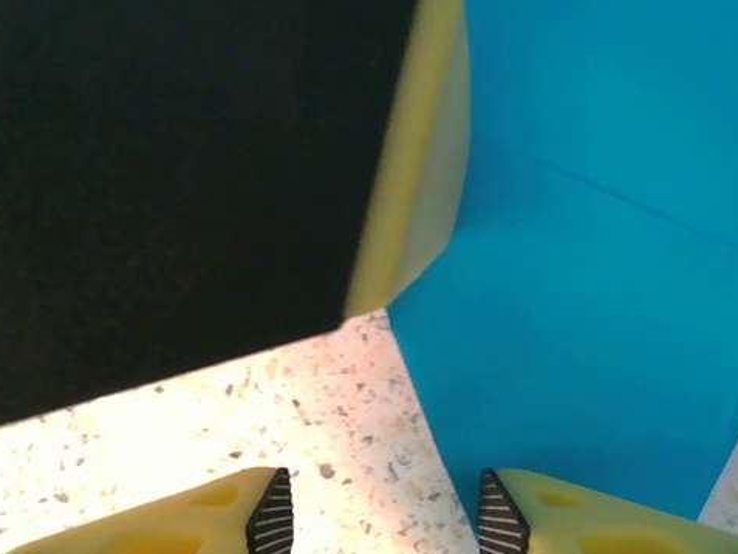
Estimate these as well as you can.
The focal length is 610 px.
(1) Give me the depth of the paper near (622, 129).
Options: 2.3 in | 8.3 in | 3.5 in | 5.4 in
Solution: 5.4 in
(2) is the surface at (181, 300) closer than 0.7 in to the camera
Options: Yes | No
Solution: No
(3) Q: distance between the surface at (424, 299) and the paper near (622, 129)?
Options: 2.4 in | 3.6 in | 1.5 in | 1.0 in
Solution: 2.4 in
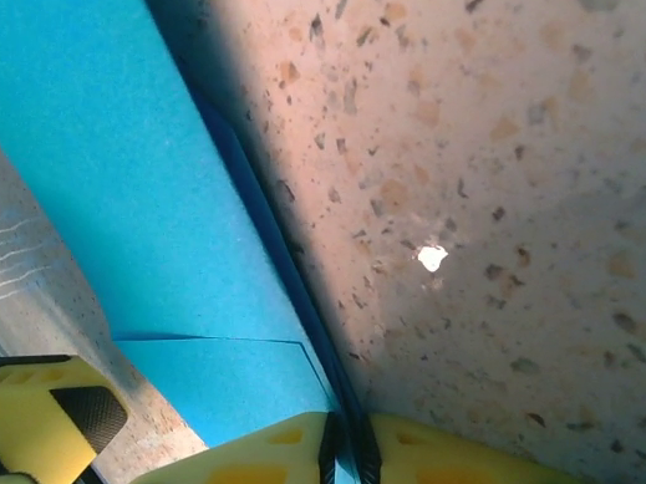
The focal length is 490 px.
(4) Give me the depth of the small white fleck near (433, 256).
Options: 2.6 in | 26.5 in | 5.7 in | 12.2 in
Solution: 2.6 in
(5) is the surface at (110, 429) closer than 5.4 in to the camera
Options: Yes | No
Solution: No
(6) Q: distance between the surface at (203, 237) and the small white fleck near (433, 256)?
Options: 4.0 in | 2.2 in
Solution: 2.2 in
